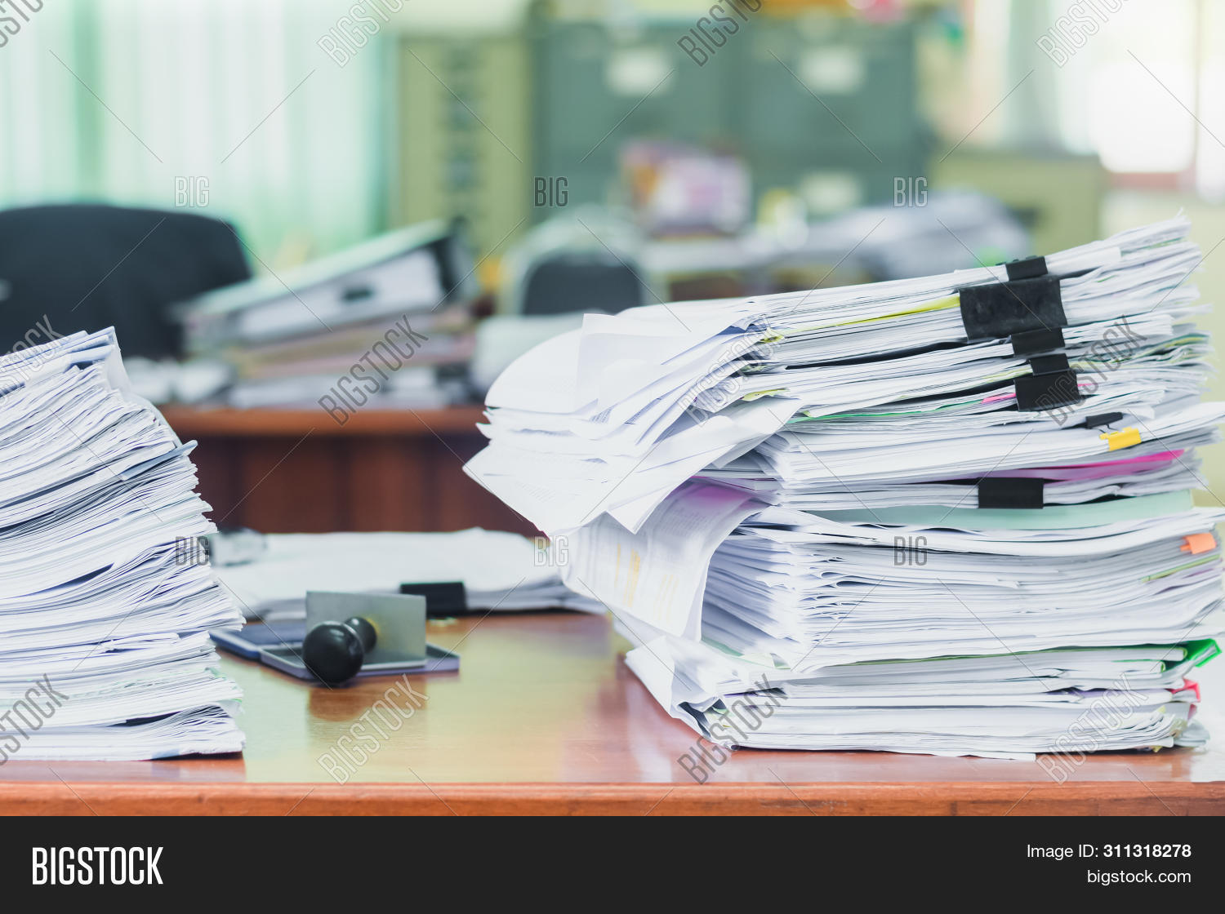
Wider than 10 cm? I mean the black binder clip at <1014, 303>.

no

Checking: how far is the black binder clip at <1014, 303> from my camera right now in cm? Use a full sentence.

From where the picture was taken, the black binder clip at <1014, 303> is about 91.5 cm away.

